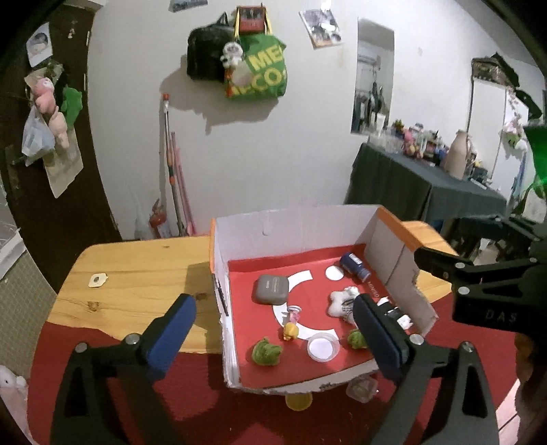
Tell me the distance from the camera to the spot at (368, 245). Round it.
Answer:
0.38m
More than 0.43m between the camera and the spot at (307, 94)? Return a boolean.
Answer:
true
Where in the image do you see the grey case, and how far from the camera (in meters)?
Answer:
(271, 289), 0.30m
